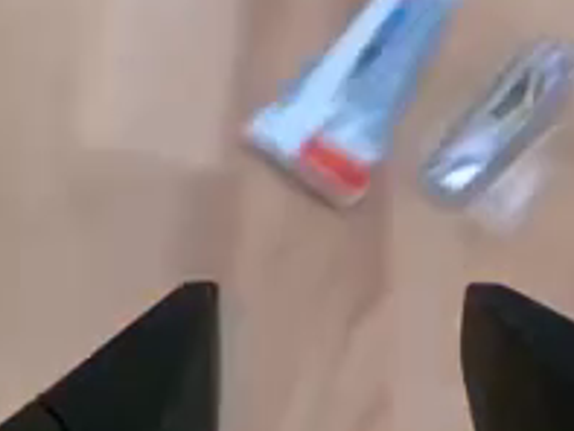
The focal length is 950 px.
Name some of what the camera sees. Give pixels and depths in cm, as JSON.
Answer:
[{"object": "foil packet", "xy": [502, 117], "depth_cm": 29.6}, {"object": "tube", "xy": [356, 74], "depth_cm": 27.8}]

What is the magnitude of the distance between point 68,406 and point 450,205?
21.8 centimetres

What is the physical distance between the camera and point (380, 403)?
0.805ft

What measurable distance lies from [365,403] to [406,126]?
9.0cm

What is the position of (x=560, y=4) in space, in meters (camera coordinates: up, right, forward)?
(0.077, 0.100, 0.344)

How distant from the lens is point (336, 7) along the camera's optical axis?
1.001 ft

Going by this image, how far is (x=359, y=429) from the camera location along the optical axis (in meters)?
0.240

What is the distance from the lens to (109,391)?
0.078m

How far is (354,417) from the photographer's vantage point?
0.241m

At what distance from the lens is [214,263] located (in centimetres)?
24.7

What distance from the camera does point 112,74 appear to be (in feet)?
0.865

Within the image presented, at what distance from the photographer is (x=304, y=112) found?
0.271 meters

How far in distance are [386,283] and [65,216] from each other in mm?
88

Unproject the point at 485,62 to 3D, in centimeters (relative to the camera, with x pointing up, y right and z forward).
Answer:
(5.1, 6.6, 31.5)

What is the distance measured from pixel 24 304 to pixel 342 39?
0.122 meters
